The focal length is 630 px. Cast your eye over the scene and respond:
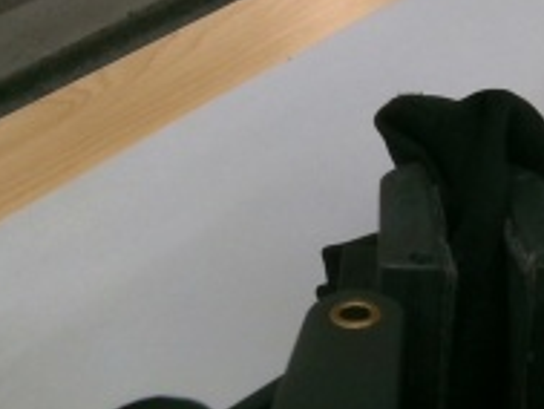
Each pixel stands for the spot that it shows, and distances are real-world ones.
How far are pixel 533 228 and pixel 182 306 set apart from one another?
0.788ft

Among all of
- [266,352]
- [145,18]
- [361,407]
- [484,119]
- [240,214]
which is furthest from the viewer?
[145,18]

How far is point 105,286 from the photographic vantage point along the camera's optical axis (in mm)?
320

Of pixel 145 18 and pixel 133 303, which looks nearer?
pixel 133 303

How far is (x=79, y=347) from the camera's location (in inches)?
11.95

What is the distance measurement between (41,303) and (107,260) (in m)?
0.034

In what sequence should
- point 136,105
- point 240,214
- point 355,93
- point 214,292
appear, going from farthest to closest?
1. point 136,105
2. point 355,93
3. point 240,214
4. point 214,292

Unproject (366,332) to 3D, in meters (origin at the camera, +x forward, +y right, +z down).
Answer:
(0.069, 0.011, 0.014)

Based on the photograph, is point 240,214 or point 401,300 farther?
point 240,214

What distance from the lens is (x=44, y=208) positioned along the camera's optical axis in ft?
1.162

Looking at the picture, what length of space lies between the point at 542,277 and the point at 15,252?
311 millimetres

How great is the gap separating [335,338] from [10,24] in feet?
5.138

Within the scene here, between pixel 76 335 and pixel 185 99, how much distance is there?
16.9cm

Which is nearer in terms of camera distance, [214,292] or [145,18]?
[214,292]

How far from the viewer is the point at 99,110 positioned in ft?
1.375

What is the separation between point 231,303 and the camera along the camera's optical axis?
30.2 centimetres

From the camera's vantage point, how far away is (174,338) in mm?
298

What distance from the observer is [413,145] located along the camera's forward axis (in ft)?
0.402

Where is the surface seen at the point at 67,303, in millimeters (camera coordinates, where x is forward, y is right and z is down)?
(318, -93, 46)

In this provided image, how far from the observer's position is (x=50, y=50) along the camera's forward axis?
140.3cm

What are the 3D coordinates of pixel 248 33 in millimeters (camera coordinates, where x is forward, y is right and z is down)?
(443, -15, -120)

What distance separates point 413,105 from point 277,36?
0.324m

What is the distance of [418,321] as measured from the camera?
79 millimetres
